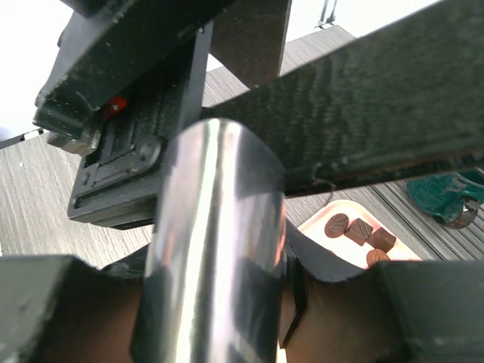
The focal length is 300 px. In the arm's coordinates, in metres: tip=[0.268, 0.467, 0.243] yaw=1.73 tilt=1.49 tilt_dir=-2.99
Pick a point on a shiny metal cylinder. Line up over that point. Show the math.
Shiny metal cylinder: pixel (208, 242)
Spot straight below the gripper: (238, 310)
Error right in the picture ≈ -0.004 m
Error up in the picture ≈ -0.052 m (as if seen from straight overhead; perspective puts the point's pixel above the landing spot)
Picture right, in the arm's axes = (cos(yaw), sin(yaw)) = (cos(1.73), sin(1.73)) = (-0.159, 0.987)
Picture up, in the arm's axes = (-sin(yaw), cos(yaw)) = (-0.987, -0.159)
Move = error right * picture right + error up * picture up = -0.004 * (-0.159, 0.987) + (-0.052) * (-0.987, -0.159) = (0.052, 0.004) m
Goal = tip + move = (0.268, 0.467) + (0.052, 0.004) = (0.320, 0.471) m
Length of the move = sqrt(0.052^2 + 0.004^2) = 0.052 m
Lined up already (within 0.02 m)? 0.052 >= 0.02, so no
